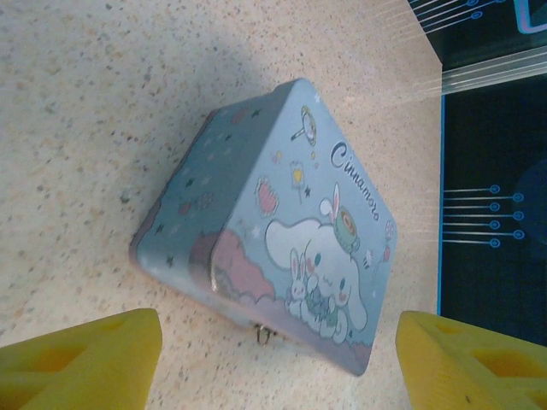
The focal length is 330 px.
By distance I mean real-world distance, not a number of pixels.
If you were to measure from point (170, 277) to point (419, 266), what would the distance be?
0.51 meters

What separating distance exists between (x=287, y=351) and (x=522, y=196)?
61.3 cm

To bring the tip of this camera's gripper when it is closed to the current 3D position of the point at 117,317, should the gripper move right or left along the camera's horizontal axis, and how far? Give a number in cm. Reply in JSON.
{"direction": "left", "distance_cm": 4.1}

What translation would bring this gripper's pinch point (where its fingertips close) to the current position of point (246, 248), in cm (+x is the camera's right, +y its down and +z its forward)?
(-1.3, -1.4, 5.7)

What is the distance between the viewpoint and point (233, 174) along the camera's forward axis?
162 mm

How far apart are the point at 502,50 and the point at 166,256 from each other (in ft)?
2.62

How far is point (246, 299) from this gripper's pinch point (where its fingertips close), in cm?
5.8

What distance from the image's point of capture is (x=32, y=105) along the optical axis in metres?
0.15

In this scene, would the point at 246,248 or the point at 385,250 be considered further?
the point at 385,250

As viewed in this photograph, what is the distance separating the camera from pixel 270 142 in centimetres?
16.3

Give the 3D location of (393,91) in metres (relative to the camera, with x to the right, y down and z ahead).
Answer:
(0.181, -0.170, 0.498)

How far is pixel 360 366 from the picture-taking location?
232mm

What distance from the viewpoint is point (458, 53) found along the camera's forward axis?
0.69 m

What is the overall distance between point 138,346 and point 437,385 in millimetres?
69

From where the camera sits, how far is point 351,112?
0.39 metres

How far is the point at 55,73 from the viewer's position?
15.9 cm

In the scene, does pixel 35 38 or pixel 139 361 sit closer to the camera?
pixel 139 361

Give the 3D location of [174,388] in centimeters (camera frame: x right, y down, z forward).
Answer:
(-6.1, 11.4, 20.4)

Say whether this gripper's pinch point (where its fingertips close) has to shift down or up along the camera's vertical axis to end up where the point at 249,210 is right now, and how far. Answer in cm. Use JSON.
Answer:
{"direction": "up", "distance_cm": 3.2}

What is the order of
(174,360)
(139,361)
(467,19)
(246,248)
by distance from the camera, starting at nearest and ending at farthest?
1. (139,361)
2. (246,248)
3. (174,360)
4. (467,19)

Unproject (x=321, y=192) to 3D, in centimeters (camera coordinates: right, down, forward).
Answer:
(2.9, -0.7, 19.7)

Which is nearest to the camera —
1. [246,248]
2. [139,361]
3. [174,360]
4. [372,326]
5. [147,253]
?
[139,361]

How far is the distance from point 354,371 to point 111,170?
19.9 centimetres

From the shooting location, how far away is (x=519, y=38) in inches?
24.73

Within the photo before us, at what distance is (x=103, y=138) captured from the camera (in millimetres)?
175

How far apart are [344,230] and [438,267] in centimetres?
56.8

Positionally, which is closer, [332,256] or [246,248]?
[246,248]
